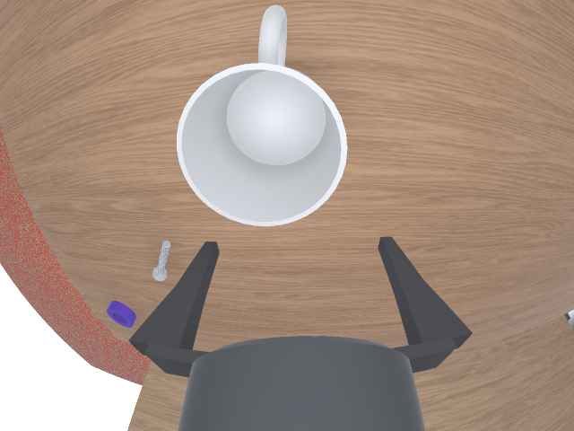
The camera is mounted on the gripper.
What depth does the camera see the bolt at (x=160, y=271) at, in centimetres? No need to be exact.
It's 28 cm away.

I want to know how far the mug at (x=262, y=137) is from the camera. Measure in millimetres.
That's 198 mm.

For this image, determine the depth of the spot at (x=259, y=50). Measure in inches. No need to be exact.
The depth is 4 in.

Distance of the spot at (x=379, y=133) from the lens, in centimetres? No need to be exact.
It's 19 cm away.

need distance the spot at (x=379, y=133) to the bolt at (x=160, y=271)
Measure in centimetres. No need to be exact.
~29 cm

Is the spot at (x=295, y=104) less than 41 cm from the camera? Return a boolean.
True

